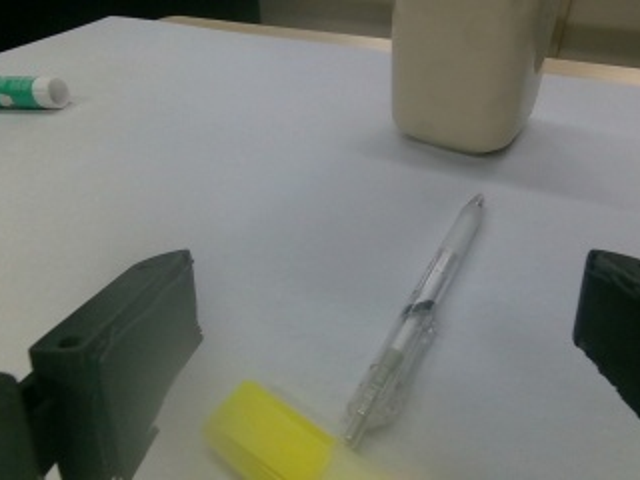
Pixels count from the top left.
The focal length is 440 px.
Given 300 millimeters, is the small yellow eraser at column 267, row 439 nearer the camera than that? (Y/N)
Y.
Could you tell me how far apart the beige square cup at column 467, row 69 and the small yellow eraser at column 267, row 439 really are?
205 millimeters.
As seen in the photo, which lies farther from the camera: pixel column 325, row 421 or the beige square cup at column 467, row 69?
The beige square cup at column 467, row 69.
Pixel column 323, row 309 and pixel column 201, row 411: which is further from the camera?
Pixel column 323, row 309.
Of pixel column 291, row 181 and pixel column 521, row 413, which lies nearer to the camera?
Pixel column 521, row 413.
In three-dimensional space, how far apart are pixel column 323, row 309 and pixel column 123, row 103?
296 millimeters.
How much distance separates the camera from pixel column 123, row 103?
380 millimeters.
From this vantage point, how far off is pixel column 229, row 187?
266 millimeters.
